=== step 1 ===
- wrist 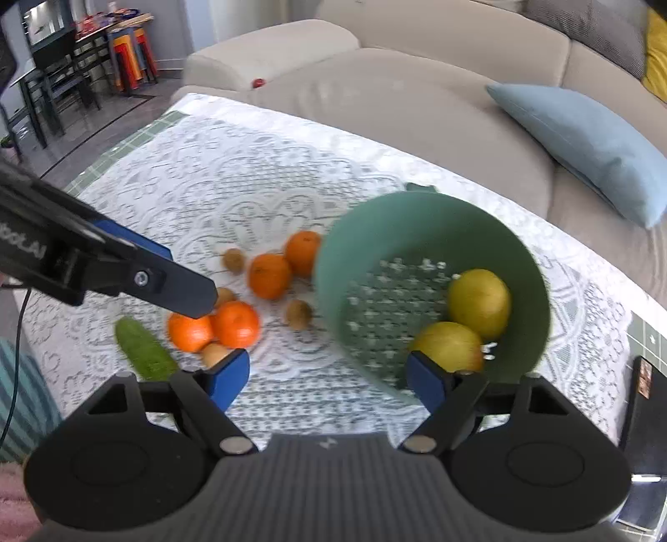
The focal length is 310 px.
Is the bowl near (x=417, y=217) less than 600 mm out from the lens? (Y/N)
Y
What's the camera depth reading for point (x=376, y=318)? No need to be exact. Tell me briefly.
Somewhere near 297 mm.
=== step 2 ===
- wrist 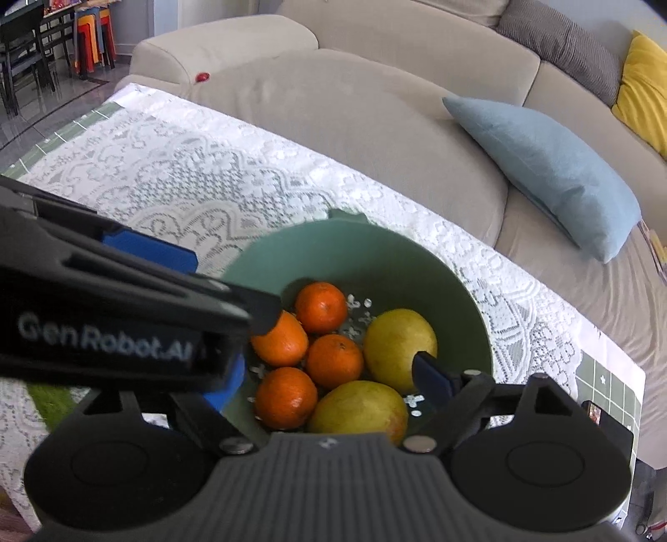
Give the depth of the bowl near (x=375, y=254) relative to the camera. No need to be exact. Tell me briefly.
Approximately 262 mm.
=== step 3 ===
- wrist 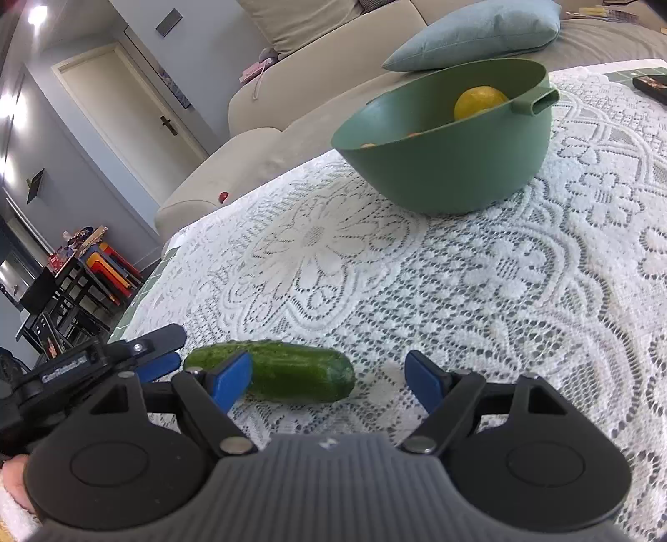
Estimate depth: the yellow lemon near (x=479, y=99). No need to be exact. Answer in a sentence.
I'd say 218 mm.
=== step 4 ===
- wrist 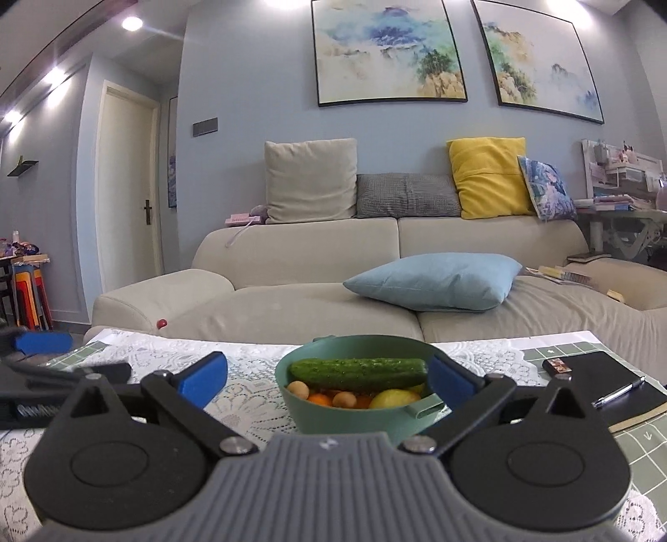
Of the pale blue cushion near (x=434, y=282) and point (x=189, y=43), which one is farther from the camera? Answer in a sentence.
I'd go with point (x=189, y=43).
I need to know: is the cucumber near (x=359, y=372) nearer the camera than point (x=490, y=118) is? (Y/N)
Y
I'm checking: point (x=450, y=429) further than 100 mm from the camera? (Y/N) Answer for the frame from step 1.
N
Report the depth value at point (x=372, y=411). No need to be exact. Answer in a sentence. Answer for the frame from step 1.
Point (x=372, y=411) sits about 248 mm away.
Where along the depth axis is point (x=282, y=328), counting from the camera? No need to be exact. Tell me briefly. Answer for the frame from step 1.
294 mm, roughly.
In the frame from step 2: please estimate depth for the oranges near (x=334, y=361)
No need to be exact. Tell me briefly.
225 mm from the camera.
